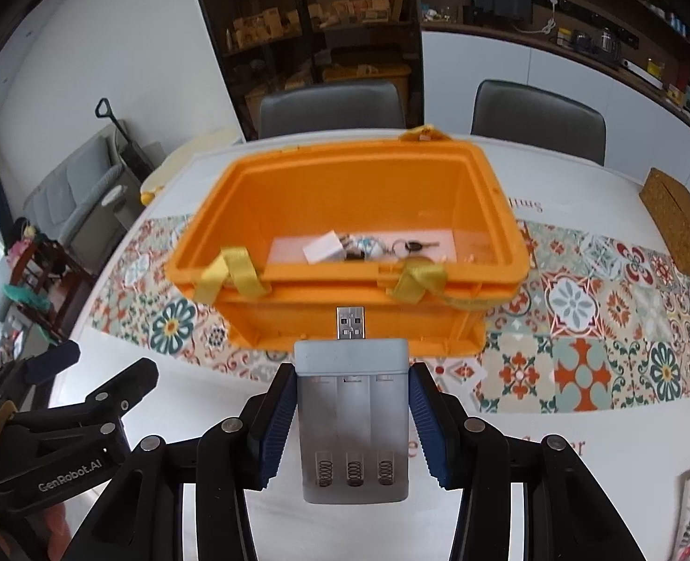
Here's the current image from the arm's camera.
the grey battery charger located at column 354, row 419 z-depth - 4.2 in
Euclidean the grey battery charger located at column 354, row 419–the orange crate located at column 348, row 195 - 11.2 in
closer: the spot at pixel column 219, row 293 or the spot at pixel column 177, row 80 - the spot at pixel column 219, row 293
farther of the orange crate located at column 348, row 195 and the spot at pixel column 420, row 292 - the orange crate located at column 348, row 195
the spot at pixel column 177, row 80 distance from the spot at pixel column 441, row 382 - 78.5 in
